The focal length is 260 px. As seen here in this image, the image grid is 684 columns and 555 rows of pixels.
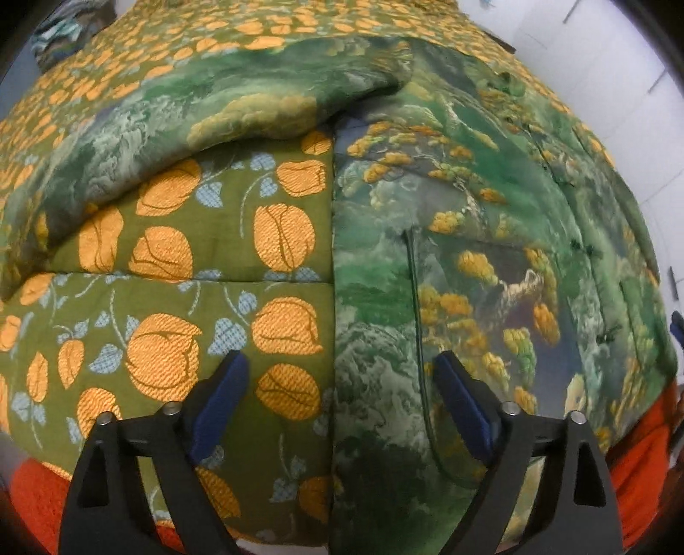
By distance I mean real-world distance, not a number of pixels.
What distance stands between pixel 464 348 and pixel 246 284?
12.3 centimetres

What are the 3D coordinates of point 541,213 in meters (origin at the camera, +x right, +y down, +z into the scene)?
(0.181, -0.062, 0.180)

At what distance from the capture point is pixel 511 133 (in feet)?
0.769

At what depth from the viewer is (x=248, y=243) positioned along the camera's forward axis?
0.487ft

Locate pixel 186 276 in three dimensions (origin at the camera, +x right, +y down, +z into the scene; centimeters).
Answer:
(-9.2, -0.4, 14.0)

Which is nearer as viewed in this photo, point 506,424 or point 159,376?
point 506,424

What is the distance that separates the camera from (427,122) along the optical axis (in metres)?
0.191

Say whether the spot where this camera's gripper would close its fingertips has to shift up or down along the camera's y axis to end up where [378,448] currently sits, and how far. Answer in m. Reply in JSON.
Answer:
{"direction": "down", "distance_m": 0.038}

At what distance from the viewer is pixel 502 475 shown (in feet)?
0.141

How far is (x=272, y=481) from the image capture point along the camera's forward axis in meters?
0.093

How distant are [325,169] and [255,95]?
75mm

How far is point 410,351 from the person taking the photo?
0.118m

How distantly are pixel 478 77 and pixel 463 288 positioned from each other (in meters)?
0.375

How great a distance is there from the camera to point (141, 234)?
13.2cm

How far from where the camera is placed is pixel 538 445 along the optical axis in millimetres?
54

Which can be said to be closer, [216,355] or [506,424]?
[506,424]

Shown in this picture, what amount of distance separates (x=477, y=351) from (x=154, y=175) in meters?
0.227

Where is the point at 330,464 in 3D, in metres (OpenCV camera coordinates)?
(-0.004, 0.085, 0.103)

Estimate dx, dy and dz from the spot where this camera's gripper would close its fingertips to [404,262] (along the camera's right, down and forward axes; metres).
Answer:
(0.034, -0.046, 0.005)

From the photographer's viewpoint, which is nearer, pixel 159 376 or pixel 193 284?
pixel 159 376

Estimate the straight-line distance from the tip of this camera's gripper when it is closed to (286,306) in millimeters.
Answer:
38

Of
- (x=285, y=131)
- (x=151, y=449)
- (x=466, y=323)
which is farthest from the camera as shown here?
(x=285, y=131)

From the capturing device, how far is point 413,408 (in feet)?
0.348

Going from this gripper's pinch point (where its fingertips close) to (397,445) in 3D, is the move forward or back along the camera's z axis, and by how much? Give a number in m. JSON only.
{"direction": "back", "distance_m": 0.032}

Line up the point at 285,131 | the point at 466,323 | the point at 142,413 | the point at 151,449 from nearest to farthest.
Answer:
1. the point at 151,449
2. the point at 142,413
3. the point at 466,323
4. the point at 285,131

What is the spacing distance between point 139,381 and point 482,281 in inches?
7.59
